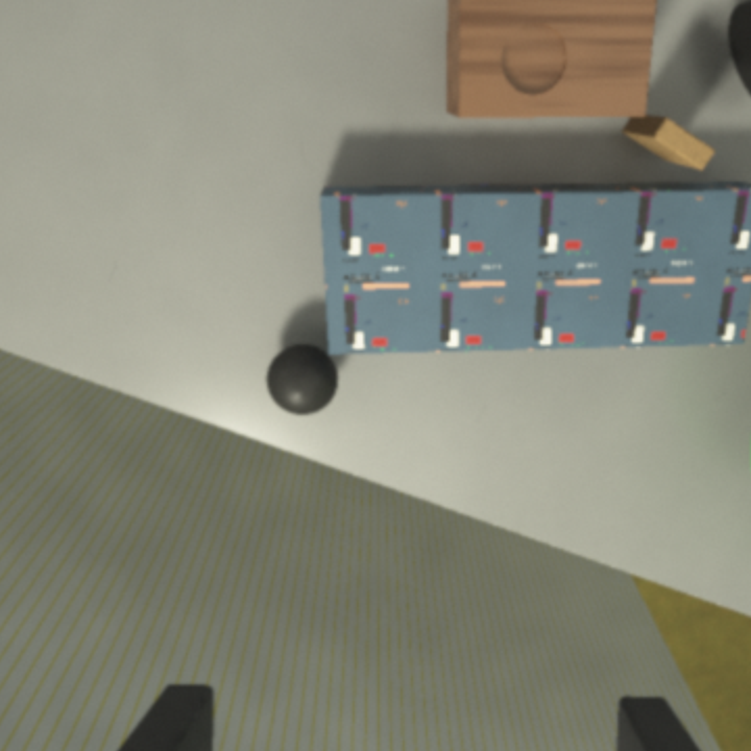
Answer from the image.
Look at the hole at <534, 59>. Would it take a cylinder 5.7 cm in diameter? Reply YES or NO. NO
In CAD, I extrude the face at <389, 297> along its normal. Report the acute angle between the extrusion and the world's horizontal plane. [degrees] 90 deg
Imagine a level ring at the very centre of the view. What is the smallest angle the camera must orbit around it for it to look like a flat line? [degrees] 69 deg
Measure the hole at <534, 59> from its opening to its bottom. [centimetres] 0.3 cm
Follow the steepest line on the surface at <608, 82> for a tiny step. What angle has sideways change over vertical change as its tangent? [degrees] 90 deg
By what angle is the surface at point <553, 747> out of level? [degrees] 90 deg
